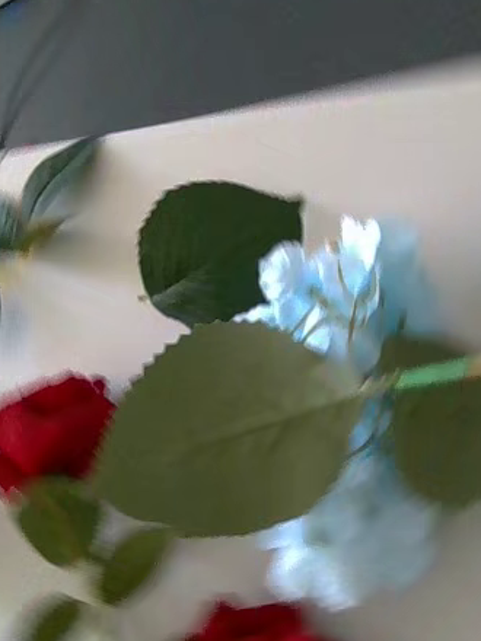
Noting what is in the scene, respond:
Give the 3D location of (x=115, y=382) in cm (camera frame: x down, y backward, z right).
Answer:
(3.8, -35.3, -7.6)

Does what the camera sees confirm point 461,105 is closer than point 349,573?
No

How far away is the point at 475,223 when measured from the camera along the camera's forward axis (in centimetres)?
30.6

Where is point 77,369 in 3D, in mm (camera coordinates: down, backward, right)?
(31, -365, -102)

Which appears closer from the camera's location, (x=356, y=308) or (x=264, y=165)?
(x=356, y=308)

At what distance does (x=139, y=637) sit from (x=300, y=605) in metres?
0.096

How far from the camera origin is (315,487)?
0.220 m

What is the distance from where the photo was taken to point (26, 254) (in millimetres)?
401

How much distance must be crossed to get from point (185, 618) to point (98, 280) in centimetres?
21.2

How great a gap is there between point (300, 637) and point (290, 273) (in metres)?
0.164

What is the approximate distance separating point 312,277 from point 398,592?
6.32 inches

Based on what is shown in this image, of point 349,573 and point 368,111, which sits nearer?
point 349,573

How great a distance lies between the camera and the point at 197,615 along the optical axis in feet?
0.977

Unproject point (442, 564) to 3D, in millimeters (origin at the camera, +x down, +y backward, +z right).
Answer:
(119, -265, 99)

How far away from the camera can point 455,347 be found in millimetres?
287

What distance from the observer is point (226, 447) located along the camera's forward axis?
23.0 cm

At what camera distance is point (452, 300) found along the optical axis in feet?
0.979

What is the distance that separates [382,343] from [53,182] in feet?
0.864

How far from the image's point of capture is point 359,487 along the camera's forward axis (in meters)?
0.240

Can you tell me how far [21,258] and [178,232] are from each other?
0.138 m

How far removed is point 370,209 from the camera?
328 millimetres
